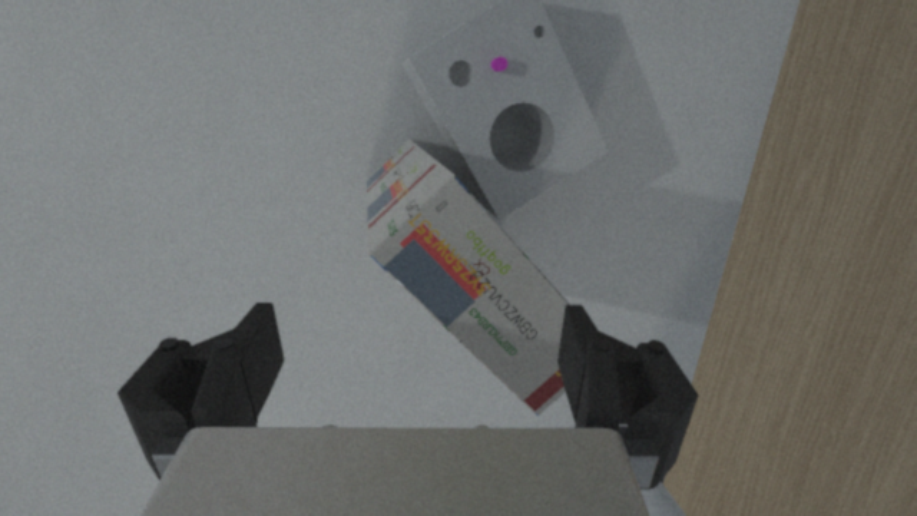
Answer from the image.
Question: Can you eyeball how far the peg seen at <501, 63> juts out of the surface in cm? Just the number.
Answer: 0.9

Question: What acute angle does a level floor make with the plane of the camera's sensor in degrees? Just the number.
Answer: 20

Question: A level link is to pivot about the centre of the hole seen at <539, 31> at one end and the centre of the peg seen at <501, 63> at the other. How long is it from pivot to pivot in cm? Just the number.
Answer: 3.2

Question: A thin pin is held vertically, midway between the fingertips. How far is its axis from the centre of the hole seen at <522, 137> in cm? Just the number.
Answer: 9.8

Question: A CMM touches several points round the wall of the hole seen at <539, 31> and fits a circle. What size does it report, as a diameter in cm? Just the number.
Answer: 0.7

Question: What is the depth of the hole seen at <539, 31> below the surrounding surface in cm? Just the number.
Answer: 0.5

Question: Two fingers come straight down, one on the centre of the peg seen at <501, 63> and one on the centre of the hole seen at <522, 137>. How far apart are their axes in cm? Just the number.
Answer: 4.7

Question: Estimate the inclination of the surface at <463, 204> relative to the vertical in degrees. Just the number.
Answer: 90

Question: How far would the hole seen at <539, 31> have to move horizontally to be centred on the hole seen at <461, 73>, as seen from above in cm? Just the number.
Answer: 5.4

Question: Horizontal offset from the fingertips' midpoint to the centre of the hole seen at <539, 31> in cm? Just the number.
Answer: 14.6

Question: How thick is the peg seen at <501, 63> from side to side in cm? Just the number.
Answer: 0.8

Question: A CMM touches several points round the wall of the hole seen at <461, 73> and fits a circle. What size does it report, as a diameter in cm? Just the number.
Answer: 1.5

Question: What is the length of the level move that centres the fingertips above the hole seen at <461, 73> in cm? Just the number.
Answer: 10.0

